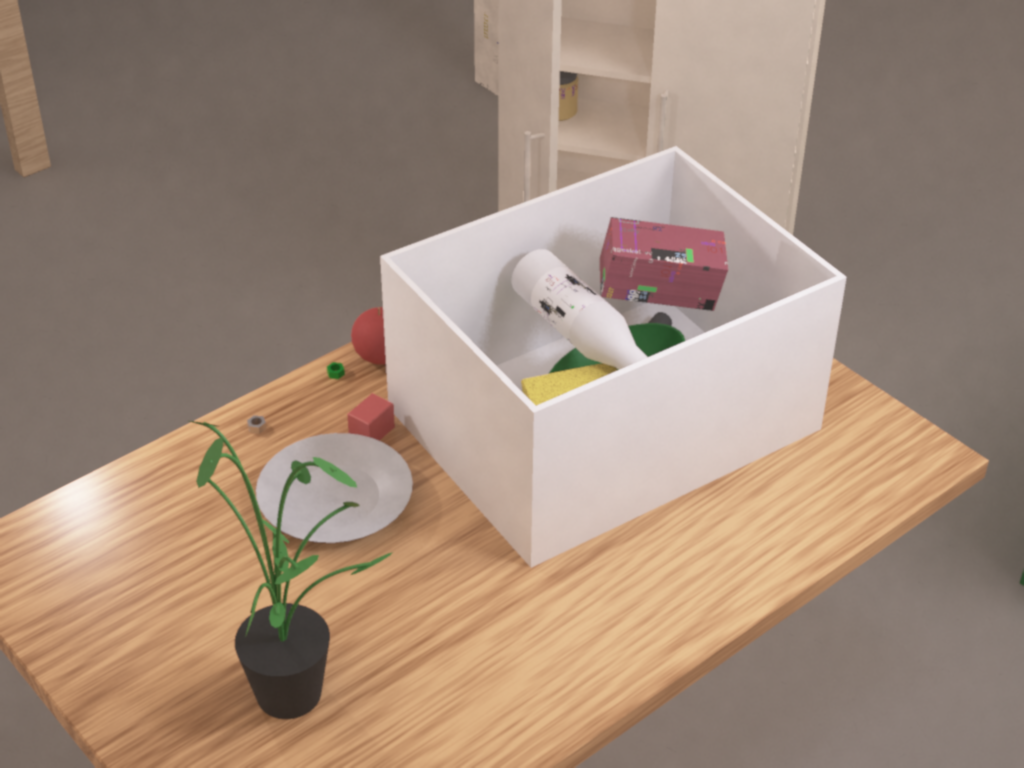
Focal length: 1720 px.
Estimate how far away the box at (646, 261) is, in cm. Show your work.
Physical size ≈ 13.9 cm
Edge pixels: (600, 256), (727, 272)
Size in pixels = √((727 − 600)² + (272 − 256)²) = 128 px
Depth = focal length × physical size ÷ size in pixels = 1720 × 13.9 ÷ 128 = 186.8 cm
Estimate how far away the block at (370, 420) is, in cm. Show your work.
Physical size ≈ 5.2 cm
Edge pixels: (356, 433), (391, 403)
Size in pixels = √((391 − 356)² + (433 − 403)²) = 46 px
Depth = focal length × physical size ÷ size in pixels = 1720 × 5.2 ÷ 46 = 194.4 cm
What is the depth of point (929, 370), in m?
3.26
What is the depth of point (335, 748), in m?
1.64
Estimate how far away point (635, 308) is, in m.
2.15
